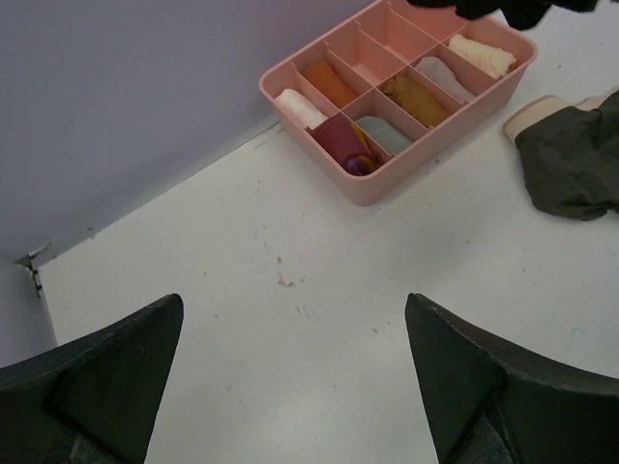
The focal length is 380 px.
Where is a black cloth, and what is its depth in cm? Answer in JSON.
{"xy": [568, 150], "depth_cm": 46.5}
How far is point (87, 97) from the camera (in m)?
0.446
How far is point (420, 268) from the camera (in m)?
0.462
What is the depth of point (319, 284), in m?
0.474
